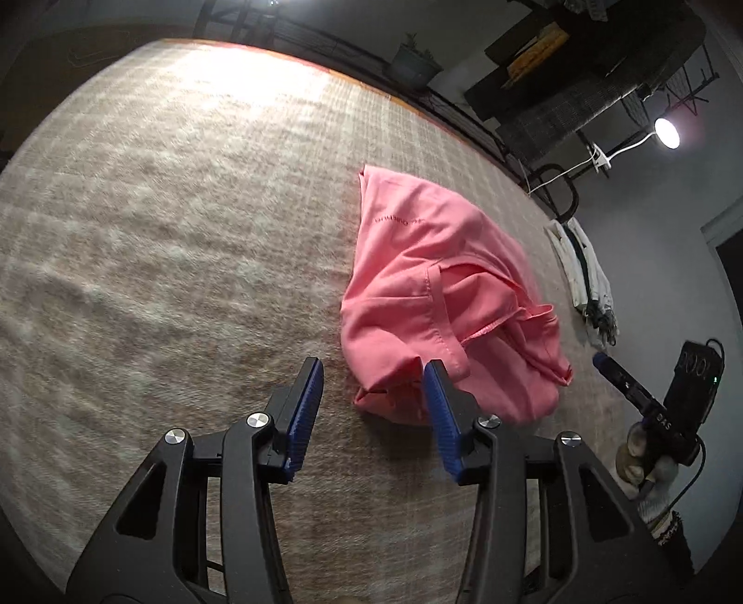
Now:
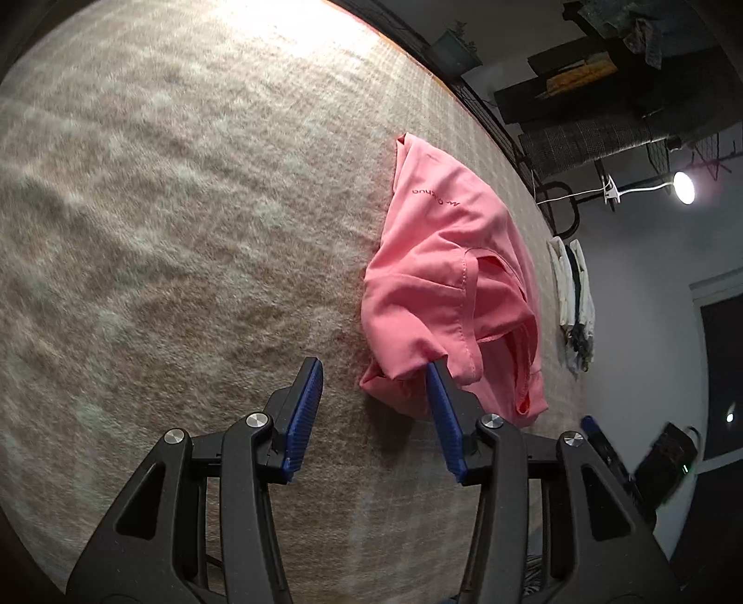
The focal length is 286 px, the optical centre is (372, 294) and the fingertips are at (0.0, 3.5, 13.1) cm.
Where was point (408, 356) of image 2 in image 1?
[380, 367]
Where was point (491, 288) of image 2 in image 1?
[460, 289]
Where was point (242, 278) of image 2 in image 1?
[237, 329]
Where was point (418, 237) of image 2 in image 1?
[385, 262]
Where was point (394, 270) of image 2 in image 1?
[363, 296]
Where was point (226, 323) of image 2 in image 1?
[230, 367]
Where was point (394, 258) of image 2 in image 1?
[364, 285]
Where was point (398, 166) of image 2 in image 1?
[362, 199]
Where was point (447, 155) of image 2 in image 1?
[407, 176]
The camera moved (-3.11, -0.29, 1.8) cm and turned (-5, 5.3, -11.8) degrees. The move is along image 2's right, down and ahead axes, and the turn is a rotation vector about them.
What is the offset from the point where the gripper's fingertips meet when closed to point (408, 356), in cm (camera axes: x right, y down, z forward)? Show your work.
In image 1: (380, 367)
Lens distortion: small
Without the rotation = (380, 367) rotated by (5, -5.3, 11.8) degrees = (341, 339)
Parallax in x = 341 - 408 = -67 px
Pixels from centre = 341 - 372 = -31 px
Depth = (focal length · move right - pixels from centre · move ahead) / parallax = (286 · (-3.11) - (-31) · 1.8) / (-67) = (-889.46 - (-55.8)) / (-67) = -833.66 / (-67) = 12.4 cm
Right of the camera = (x - centre x) · depth / focal length = (408 - 372) · 12.4 / 286 = 1.6 cm
Down from the camera = (y - centre y) · depth / focal length = (356 - 294) · 12.4 / 286 = 2.7 cm
From the fingertips = (right, down, depth) - fingertips = (1.6, 2.7, 12.4) - (0.0, 3.5, 13.1) = (1.6, -0.8, -0.7) cm
Between the fingers? yes
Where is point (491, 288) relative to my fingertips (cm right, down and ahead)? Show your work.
In image 1: (460, 289)
Lens distortion: small
Without the rotation = (460, 289) rotated by (5, -5.3, 11.8) degrees = (434, 280)
Parallax in x = 434 - 491 = -57 px
Pixels from centre = 434 - 372 = 62 px
Depth = (focal length · move right - pixels from centre · move ahead) / parallax = (286 · (-3.11) - 62 · 1.8) / (-57) = (-889.46 - 111.6) / (-57) = -1001.06 / (-57) = 17.6 cm
Right of the camera ≈ 7.7 cm
Down from the camera ≈ -0.4 cm
From the fingertips = (right, down, depth) - fingertips = (7.7, -0.4, 17.6) - (0.0, 3.5, 13.1) = (7.7, -3.9, 4.5) cm
Between the fingers? no
